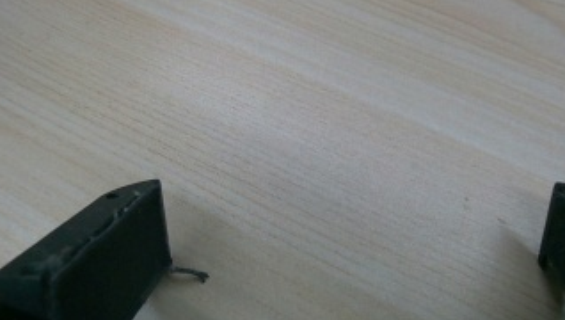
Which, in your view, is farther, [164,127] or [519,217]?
[164,127]

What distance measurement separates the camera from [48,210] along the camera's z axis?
0.363 feet

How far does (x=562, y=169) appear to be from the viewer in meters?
0.10

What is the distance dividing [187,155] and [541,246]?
0.10 meters

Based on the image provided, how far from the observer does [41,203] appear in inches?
4.40

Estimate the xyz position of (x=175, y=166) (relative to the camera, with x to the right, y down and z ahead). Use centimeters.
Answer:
(-3.0, 0.2, 11.3)

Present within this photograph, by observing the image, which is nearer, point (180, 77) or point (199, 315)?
point (199, 315)

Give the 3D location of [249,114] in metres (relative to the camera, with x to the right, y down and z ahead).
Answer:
(-0.010, -0.014, 0.120)

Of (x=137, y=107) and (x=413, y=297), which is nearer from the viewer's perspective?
(x=413, y=297)

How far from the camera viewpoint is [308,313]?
9.1cm

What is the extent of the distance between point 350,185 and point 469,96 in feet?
0.16

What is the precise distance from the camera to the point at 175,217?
4.18 inches

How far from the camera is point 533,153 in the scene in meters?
0.10

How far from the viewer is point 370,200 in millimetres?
103

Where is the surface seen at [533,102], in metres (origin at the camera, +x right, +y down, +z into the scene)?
(0.078, -0.018, 0.113)

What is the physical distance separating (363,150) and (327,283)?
3.9 cm

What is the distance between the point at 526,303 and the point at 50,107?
0.15m

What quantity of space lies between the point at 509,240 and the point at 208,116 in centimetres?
9.2

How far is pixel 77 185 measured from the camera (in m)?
0.11

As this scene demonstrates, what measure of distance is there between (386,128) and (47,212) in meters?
0.10

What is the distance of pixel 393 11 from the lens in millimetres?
135
